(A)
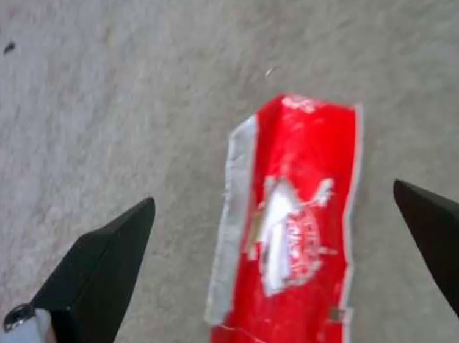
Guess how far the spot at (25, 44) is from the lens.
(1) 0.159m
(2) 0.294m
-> (2)
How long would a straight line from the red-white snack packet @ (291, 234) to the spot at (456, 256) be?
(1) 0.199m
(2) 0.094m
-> (2)
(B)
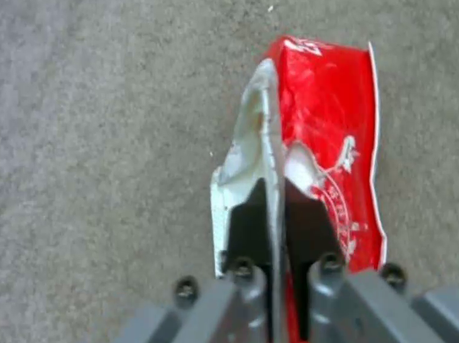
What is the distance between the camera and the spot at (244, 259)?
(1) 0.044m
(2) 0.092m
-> (2)
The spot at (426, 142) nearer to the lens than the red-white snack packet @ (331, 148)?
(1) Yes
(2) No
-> (2)
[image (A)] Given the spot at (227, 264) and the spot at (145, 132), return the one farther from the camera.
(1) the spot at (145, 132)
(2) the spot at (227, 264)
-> (1)
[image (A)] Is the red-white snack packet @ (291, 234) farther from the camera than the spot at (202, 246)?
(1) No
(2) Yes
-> (1)
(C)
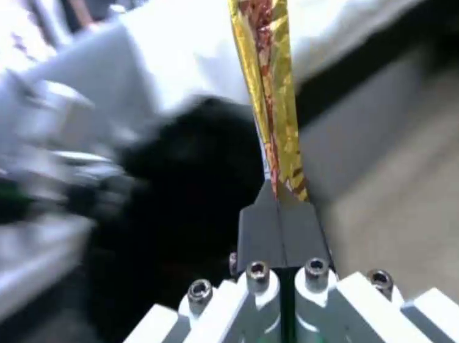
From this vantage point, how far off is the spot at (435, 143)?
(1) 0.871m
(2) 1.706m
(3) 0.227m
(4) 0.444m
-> (1)
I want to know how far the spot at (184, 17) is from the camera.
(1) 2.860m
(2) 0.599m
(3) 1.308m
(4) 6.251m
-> (2)
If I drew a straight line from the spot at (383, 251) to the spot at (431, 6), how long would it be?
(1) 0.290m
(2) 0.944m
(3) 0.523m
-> (3)
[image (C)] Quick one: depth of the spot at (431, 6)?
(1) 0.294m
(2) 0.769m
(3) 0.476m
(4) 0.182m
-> (2)
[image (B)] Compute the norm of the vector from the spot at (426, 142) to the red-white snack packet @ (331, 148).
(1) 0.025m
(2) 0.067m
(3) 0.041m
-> (2)
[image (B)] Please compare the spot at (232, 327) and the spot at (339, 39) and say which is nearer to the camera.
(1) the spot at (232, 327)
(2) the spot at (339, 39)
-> (1)
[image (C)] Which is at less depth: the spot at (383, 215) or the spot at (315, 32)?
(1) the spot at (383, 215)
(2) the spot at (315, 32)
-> (2)
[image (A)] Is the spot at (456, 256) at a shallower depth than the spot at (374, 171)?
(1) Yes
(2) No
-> (1)
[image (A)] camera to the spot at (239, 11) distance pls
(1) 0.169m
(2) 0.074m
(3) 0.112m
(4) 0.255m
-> (4)
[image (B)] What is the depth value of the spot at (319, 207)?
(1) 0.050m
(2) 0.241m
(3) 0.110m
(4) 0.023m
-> (3)
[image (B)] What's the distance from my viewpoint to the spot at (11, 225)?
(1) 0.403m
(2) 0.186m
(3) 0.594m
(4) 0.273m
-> (2)
